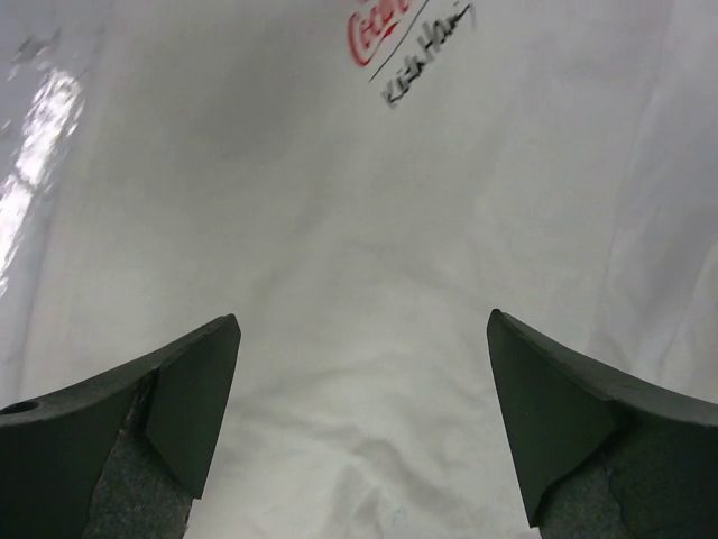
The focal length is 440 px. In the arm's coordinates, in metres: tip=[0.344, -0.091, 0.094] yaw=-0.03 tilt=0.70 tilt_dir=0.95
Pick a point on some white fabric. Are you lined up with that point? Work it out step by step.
White fabric: at (248, 180)
Where the gripper would land if lowered straight down: (292, 261)
Error right in the picture ~ -0.018 m
Error up in the picture ~ 0.041 m
Picture right, in the arm's axes = (cos(yaw), sin(yaw)) = (cos(-0.03), sin(-0.03)) = (1.000, -0.030)
Picture up, in the arm's axes = (-sin(yaw), cos(yaw)) = (0.030, 1.000)
Move = error right * picture right + error up * picture up = -0.018 * (1.000, -0.030) + 0.041 * (0.030, 1.000) = (-0.017, 0.042) m
Goal = tip + move = (0.344, -0.091) + (-0.017, 0.042) = (0.327, -0.049) m
Length of the move = sqrt((-0.017)**2 + 0.042**2) = 0.045 m
Lined up (within 0.02 m)? 0.045 >= 0.02, so no
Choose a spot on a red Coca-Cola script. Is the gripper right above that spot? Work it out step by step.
Red Coca-Cola script: at (370, 27)
Where the gripper would land if lowered straight down: (292, 261)
Error right in the picture ~ 0.042 m
Error up in the picture ~ 0.107 m
Picture right, in the arm's axes = (cos(yaw), sin(yaw)) = (cos(-0.03), sin(-0.03)) = (1.000, -0.030)
Picture up, in the arm's axes = (-sin(yaw), cos(yaw)) = (0.030, 1.000)
Move = error right * picture right + error up * picture up = 0.042 * (1.000, -0.030) + 0.107 * (0.030, 1.000) = (0.045, 0.106) m
Goal = tip + move = (0.344, -0.091) + (0.045, 0.106) = (0.389, 0.015) m
Length of the move = sqrt(0.045**2 + 0.106**2) = 0.115 m
Lined up (within 0.02 m)? 0.115 >= 0.02, so no
